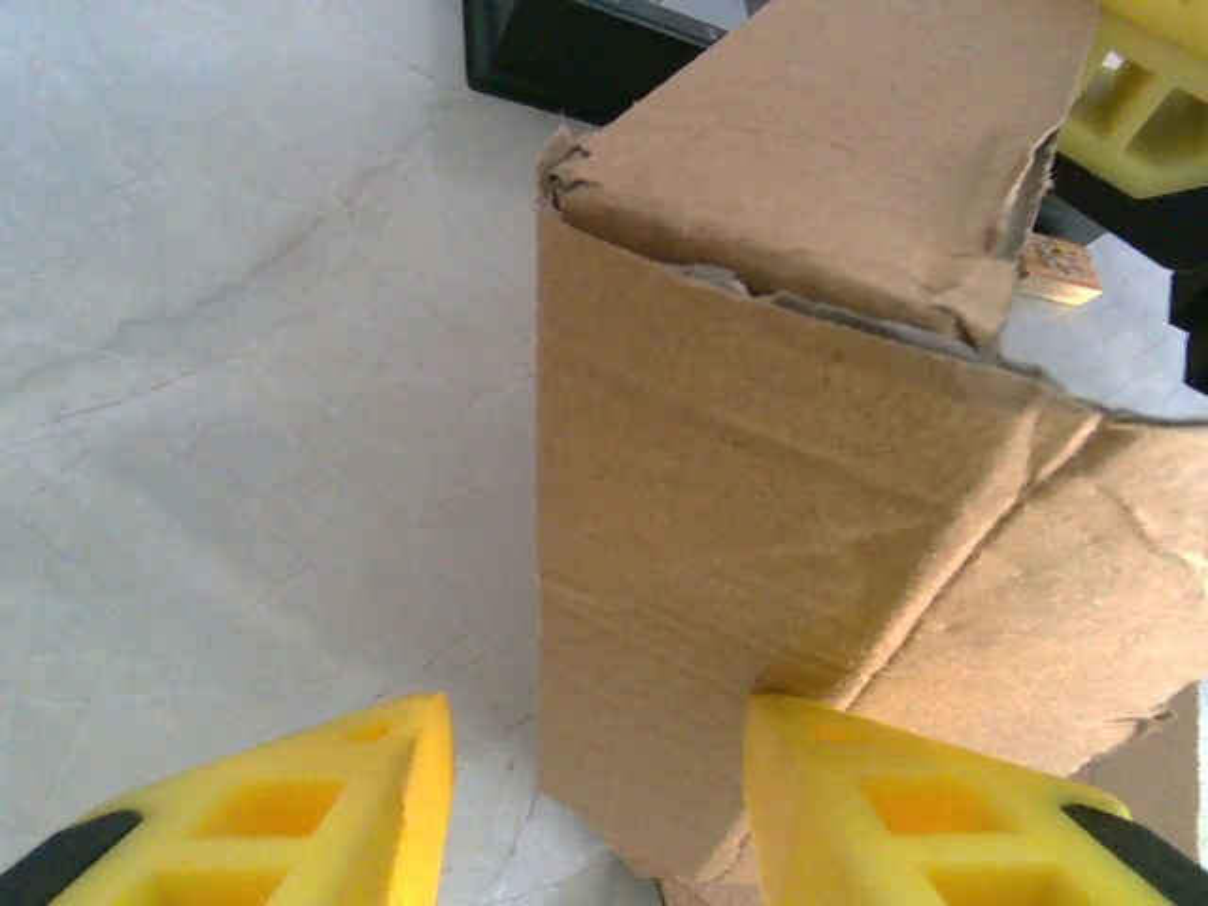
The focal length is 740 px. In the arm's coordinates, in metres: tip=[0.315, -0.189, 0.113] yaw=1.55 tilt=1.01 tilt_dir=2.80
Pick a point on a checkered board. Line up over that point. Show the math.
Checkered board: at (567, 48)
Going straight down, the gripper lands at: (417, 782)
Offset right in the picture ~ 0.018 m
Offset up in the picture ~ 0.224 m
Picture right, in the arm's axes = (cos(yaw), sin(yaw)) = (cos(1.55), sin(1.55)) = (0.021, 1.000)
Picture up, in the arm's axes = (-sin(yaw), cos(yaw)) = (-1.000, 0.021)
Move = offset right * picture right + offset up * picture up = 0.018 * (0.021, 1.000) + 0.224 * (-1.000, 0.021) = (-0.224, 0.023) m
Goal = tip + move = (0.315, -0.189) + (-0.224, 0.023) = (0.091, -0.166) m
Distance to move = sqrt((-0.224)**2 + 0.023**2) = 0.225 m
Lined up before the move (within 0.02 m)? 0.225 >= 0.02, so no
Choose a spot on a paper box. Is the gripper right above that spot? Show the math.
Paper box: at (793, 491)
Going straight down, the gripper lands at: (417, 782)
Offset right in the picture ~ 0.000 m
Offset up in the picture ~ 0.017 m
Picture right, in the arm's axes = (cos(yaw), sin(yaw)) = (cos(1.55), sin(1.55)) = (0.021, 1.000)
Picture up, in the arm's axes = (-sin(yaw), cos(yaw)) = (-1.000, 0.021)
Move = offset right * picture right + offset up * picture up = 0.000 * (0.021, 1.000) + 0.017 * (-1.000, 0.021) = (-0.017, 0.000) m
Goal = tip + move = (0.315, -0.189) + (-0.017, 0.000) = (0.298, -0.189) m
Distance to move = sqrt((-0.017)**2 + 0.000**2) = 0.017 m
Lined up (within 0.02 m)? 0.017 < 0.02, so yes
